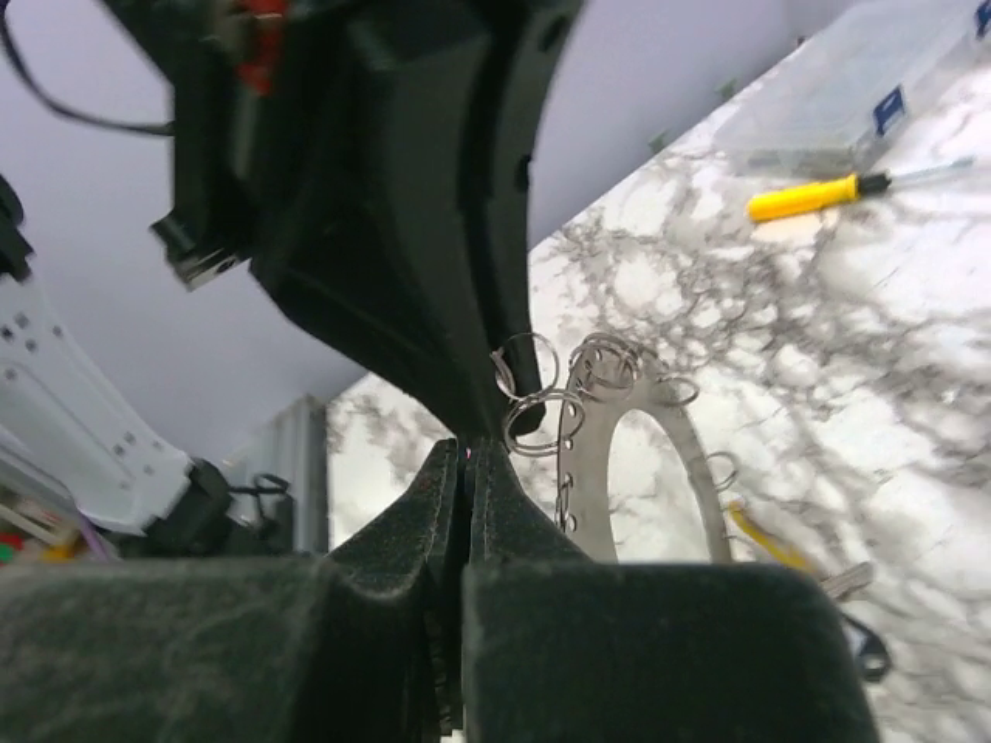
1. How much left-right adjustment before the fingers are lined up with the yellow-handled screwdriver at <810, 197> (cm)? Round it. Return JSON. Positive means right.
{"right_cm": 24}
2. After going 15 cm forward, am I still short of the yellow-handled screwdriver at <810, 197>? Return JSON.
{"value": true}
